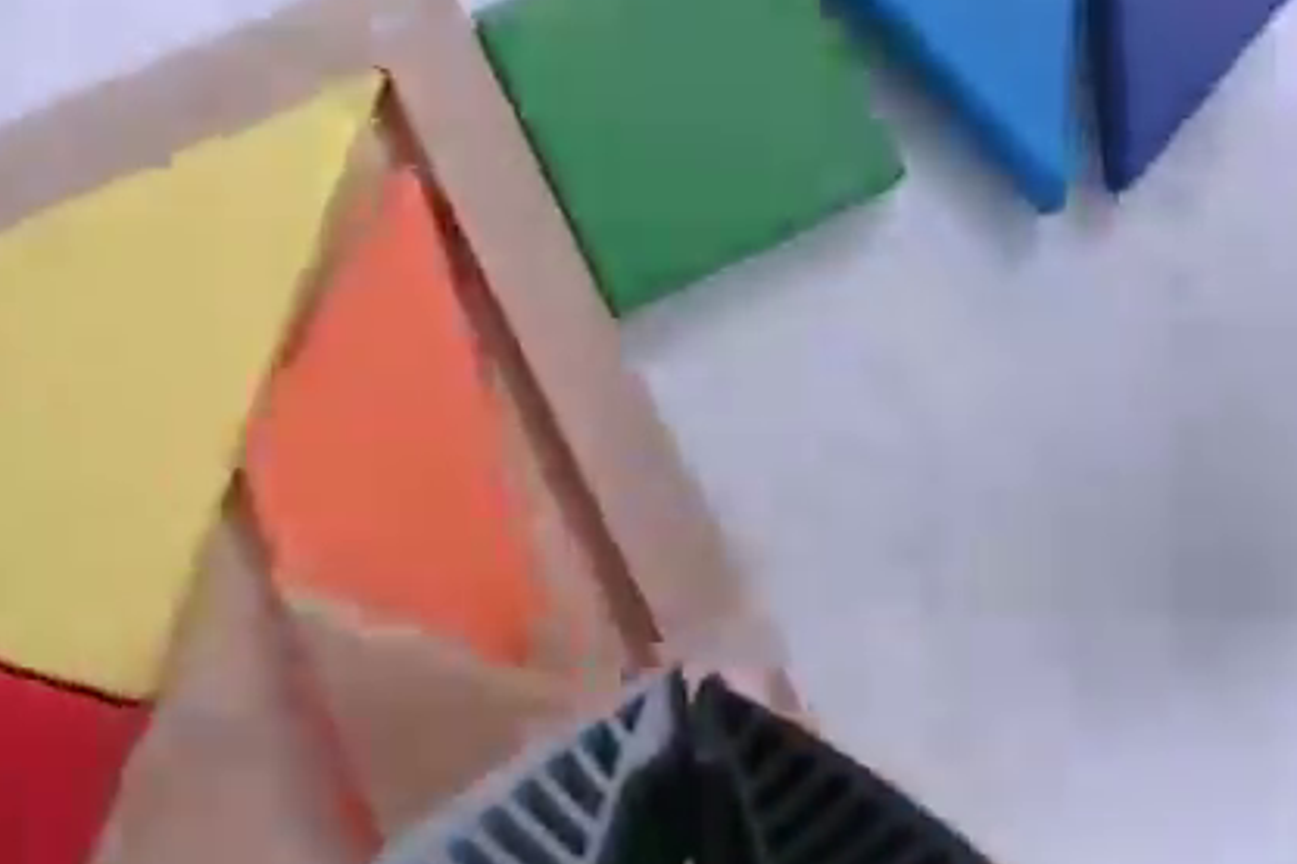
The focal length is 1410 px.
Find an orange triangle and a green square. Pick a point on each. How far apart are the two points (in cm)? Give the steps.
Orange triangle: pixel (385, 500), depth ≈ 14.5 cm
Green square: pixel (684, 79), depth ≈ 14.6 cm
Offset across the image ≈ 5.3 cm
Depth offset = 14.6 - 14.5 = 0.1 cm
Distance = √(offset across the image² + depth offset²) = √(5.3² + 0.1²) = 5.3 cm
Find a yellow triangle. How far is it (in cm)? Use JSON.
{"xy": [10, 422], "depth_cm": 13.9}
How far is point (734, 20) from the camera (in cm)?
14.6
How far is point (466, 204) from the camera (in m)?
0.145
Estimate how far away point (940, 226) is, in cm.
15.4
